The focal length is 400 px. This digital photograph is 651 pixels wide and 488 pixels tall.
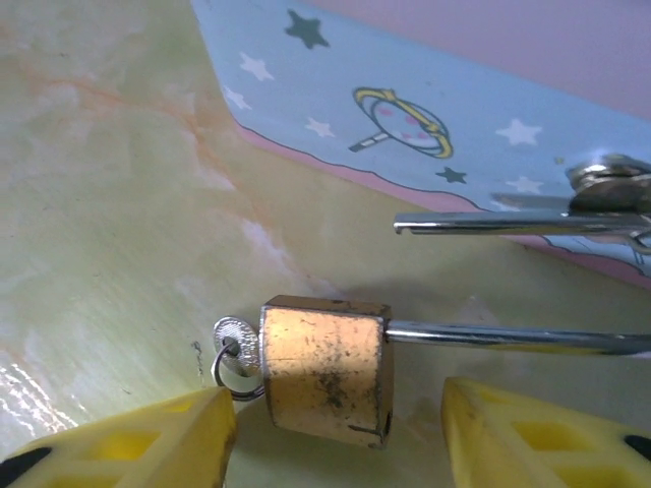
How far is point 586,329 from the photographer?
104 mm

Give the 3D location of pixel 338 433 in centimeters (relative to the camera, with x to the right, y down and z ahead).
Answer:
(0.2, 3.9, 8.2)

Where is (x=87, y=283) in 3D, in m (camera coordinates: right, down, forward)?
(-0.060, 0.010, 0.098)

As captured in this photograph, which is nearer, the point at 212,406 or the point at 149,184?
the point at 212,406

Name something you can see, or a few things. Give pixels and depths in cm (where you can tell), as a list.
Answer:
- bench (101, 203): 10.2 cm
- tin (427, 111)

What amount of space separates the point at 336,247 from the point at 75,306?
0.219 feet

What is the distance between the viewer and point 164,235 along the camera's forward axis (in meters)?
0.102

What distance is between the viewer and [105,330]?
9.7 centimetres

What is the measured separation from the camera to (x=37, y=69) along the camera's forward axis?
10.8cm

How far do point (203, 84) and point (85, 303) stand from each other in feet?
0.215

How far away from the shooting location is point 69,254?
3.91 inches

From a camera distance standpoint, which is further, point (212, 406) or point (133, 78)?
point (133, 78)

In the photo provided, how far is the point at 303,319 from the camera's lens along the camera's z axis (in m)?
0.078

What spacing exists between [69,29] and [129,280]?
0.074m

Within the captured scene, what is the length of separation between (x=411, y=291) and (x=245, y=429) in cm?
5.3

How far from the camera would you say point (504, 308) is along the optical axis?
104mm

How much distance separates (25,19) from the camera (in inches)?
4.33
